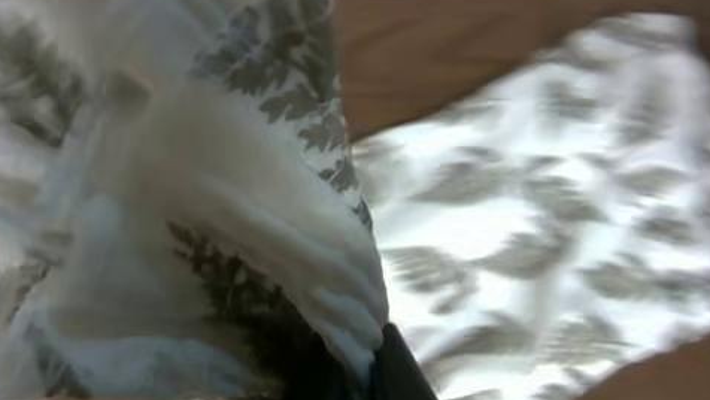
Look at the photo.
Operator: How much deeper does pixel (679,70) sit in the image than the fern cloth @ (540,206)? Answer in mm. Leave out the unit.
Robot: 82
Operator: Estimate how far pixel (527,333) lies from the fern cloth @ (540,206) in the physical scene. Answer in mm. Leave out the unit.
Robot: 115
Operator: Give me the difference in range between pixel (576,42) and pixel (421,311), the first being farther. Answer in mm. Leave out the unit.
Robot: 122
